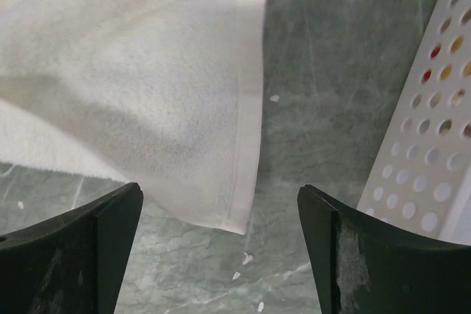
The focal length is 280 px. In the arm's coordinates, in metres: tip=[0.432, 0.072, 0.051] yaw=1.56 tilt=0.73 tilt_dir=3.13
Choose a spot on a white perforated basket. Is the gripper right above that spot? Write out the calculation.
White perforated basket: pixel (441, 140)
Going straight down, the gripper lands at: (222, 173)
Error right in the picture ~ 0.109 m
Error up in the picture ~ 0.027 m
Picture right, in the arm's axes = (cos(yaw), sin(yaw)) = (cos(1.56), sin(1.56)) = (0.011, 1.000)
Picture up, in the arm's axes = (-sin(yaw), cos(yaw)) = (-1.000, 0.011)
Move = error right * picture right + error up * picture up = 0.109 * (0.011, 1.000) + 0.027 * (-1.000, 0.011) = (-0.026, 0.109) m
Goal = tip + move = (0.432, 0.072) + (-0.026, 0.109) = (0.406, 0.181) m
Length of the move = sqrt((-0.026)**2 + 0.109**2) = 0.112 m
Lined up (within 0.02 m)? 0.112 >= 0.02, so no
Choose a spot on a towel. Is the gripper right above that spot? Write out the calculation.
Towel: pixel (106, 88)
Going straight down, the gripper lands at: (222, 173)
Error right in the picture ~ -0.076 m
Error up in the picture ~ 0.058 m
Picture right, in the arm's axes = (cos(yaw), sin(yaw)) = (cos(1.56), sin(1.56)) = (0.011, 1.000)
Picture up, in the arm's axes = (-sin(yaw), cos(yaw)) = (-1.000, 0.011)
Move = error right * picture right + error up * picture up = -0.076 * (0.011, 1.000) + 0.058 * (-1.000, 0.011) = (-0.059, -0.075) m
Goal = tip + move = (0.432, 0.072) + (-0.059, -0.075) = (0.373, -0.003) m
Length of the move = sqrt((-0.059)**2 + (-0.075)**2) = 0.095 m
Lined up (within 0.02 m)? 0.095 >= 0.02, so no
